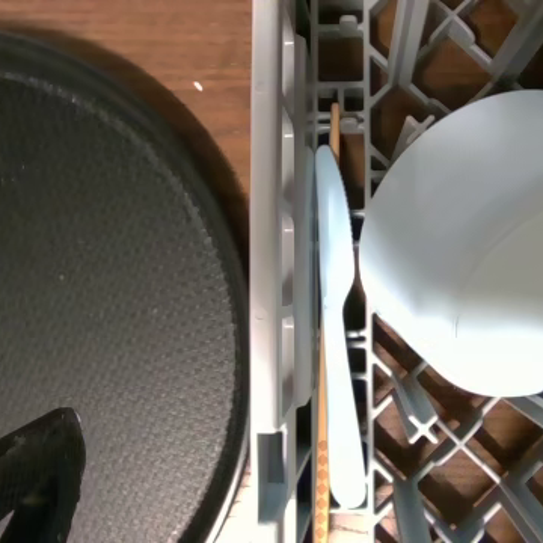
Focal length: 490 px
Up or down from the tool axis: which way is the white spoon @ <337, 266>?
down

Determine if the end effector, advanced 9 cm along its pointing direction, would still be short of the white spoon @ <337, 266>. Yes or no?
yes

